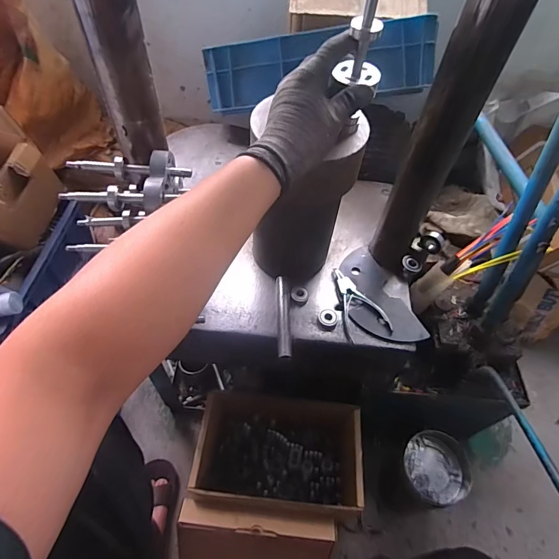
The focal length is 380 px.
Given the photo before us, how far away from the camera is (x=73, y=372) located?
240 mm

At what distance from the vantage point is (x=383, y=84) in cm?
73.7

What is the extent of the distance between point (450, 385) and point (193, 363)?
1.891 feet

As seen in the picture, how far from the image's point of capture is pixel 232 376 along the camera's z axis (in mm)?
950

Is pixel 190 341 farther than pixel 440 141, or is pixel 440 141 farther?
pixel 190 341

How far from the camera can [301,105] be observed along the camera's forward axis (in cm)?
37.8

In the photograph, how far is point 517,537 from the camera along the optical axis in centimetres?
84.6

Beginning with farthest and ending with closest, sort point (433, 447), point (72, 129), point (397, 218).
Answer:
point (72, 129) > point (433, 447) > point (397, 218)

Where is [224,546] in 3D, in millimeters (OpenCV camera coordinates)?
(-115, 554, 797)

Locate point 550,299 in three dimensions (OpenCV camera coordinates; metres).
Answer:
(0.717, 0.054, 1.016)

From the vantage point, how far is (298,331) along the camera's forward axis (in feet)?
1.940

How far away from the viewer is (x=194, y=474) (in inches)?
27.49

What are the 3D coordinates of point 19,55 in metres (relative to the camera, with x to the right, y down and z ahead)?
(-0.614, -0.528, 0.906)

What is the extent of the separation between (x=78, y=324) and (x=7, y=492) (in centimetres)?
9.4

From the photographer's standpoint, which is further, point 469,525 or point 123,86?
point 469,525

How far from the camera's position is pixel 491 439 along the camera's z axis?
94.6cm

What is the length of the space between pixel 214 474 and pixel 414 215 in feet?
2.173

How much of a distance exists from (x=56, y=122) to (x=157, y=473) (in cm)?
91.6

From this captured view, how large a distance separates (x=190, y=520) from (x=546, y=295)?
3.309ft

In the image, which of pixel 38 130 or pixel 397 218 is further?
pixel 38 130

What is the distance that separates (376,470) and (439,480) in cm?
19.2

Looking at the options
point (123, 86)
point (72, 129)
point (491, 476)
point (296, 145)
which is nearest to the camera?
point (296, 145)

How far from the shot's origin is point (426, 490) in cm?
72.0
